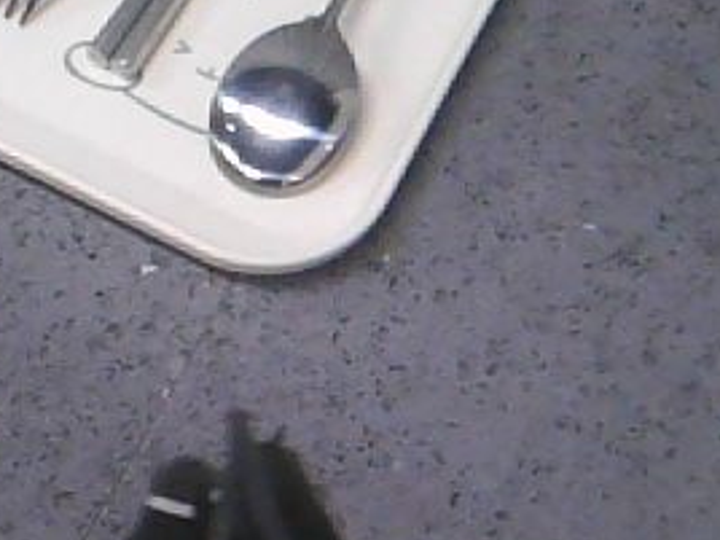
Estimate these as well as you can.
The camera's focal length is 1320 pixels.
- depth of the spot at <318, 280>
- 13.0 inches.
- Report the depth value at the spot at <339, 323>.
- 12.8 inches.
- Distance of the spot at <509, 189> from the lens?
- 13.7 inches.
- Guess how far the spot at <450, 68> is from the lens.
- 13.7 inches.
- Distance of the spot at <463, 261> relative to the spot at <318, 280>?
- 1.5 inches.
- How far away from the viewer does the spot at <463, 261> sit?
- 13.3 inches.
- Please report the distance between the lens and the spot at <444, 4>.
- 14.6 inches.
